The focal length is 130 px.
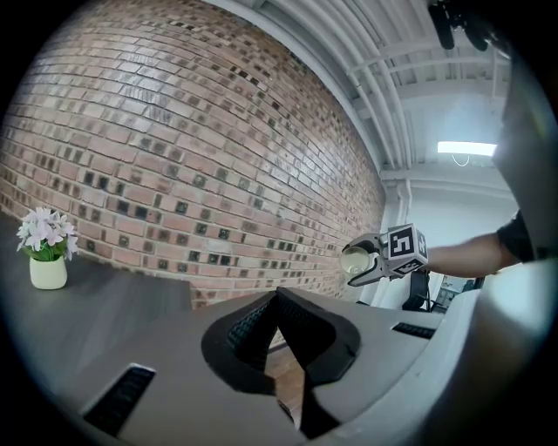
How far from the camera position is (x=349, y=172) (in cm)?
114.9

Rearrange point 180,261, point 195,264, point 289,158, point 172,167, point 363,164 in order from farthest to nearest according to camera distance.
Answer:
point 363,164 → point 289,158 → point 195,264 → point 180,261 → point 172,167

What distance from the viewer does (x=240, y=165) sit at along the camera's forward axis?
546 millimetres

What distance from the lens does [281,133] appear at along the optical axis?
64.0 centimetres

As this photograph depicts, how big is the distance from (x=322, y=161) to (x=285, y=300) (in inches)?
38.41

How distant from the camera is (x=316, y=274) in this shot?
3.423 feet

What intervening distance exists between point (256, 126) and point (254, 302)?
27.86 inches

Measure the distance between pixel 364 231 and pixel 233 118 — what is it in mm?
1910

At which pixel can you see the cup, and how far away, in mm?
[355, 260], 303 mm

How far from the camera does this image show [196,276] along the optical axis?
0.498 meters

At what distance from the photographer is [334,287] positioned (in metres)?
1.345

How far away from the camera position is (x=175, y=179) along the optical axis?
0.404 meters

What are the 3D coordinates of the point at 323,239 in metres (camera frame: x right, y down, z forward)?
(0.364, 0.145, 1.026)

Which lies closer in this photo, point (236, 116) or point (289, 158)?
point (236, 116)

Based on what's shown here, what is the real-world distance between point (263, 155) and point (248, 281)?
65.8cm

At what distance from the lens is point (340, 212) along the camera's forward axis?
1130mm

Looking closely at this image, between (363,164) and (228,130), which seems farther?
(363,164)

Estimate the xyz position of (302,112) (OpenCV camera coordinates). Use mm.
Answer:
(157, -716, 706)
